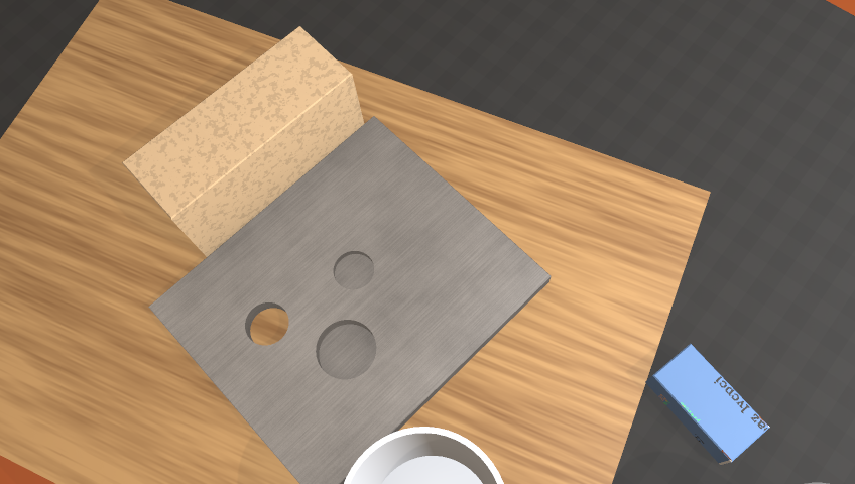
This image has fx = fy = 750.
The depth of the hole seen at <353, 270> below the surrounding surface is 6 millimetres.
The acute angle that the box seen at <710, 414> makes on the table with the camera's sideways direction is 52°.
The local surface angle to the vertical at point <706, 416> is 90°.
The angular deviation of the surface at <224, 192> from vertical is 0°.
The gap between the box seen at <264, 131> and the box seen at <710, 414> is 274 millimetres.
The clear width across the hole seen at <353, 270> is 28 millimetres.
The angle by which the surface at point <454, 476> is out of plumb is 90°.
